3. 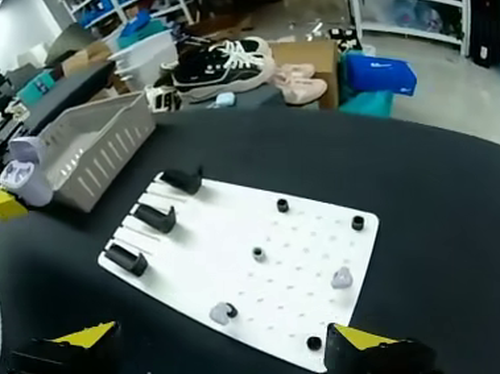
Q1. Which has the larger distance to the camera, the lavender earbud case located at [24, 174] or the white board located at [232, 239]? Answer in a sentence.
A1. The white board is further.

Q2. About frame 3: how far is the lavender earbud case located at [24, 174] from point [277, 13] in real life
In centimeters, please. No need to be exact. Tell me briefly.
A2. About 434 centimetres.

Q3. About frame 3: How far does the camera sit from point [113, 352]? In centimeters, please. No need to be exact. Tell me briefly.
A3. Looks like 8 centimetres.

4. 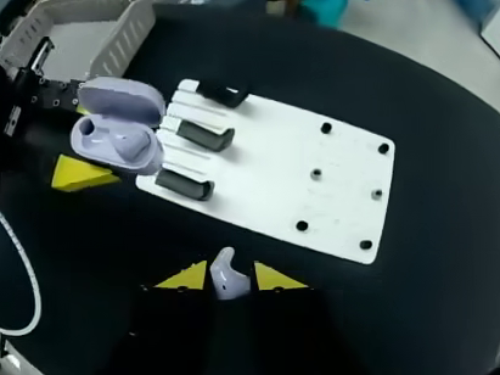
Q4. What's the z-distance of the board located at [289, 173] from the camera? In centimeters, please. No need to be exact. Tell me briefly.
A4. Looks like 29 centimetres.

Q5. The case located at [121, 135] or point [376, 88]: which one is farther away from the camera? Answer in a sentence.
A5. I'd go with point [376, 88].

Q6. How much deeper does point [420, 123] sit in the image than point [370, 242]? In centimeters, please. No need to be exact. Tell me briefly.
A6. Just about 5 centimetres.

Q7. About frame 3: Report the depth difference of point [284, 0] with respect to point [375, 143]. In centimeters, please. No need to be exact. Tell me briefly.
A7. Around 387 centimetres deeper.

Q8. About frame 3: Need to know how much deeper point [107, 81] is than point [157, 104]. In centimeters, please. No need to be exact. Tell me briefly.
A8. Roughly 40 centimetres.

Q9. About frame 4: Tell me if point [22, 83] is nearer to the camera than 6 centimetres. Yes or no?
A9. No.

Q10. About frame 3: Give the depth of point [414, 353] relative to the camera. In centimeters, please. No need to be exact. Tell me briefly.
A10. Approximately 6 centimetres.

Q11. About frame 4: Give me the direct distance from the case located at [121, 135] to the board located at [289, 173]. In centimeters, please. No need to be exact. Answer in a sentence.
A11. I'd say 21 centimetres.

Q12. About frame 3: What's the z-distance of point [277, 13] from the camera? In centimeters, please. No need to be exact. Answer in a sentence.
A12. I'd estimate 358 centimetres.

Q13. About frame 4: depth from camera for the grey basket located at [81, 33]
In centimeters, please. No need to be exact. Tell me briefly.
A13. About 37 centimetres.

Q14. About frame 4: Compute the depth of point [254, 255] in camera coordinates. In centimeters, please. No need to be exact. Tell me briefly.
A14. Looks like 28 centimetres.

